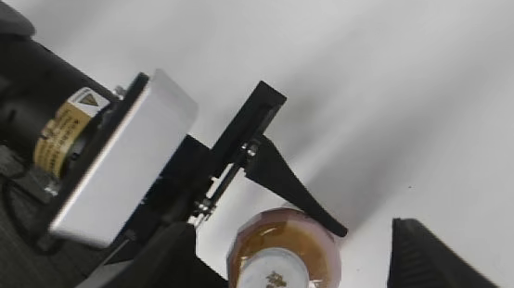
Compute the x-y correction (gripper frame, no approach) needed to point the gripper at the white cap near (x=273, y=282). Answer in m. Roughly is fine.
left: 0.01; down: 0.05
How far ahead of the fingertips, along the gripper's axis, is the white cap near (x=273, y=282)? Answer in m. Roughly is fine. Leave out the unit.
0.05
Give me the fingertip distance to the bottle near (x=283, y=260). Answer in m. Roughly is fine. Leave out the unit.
0.07
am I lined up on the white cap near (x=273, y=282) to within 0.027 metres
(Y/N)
N.
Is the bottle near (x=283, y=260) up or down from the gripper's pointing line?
down
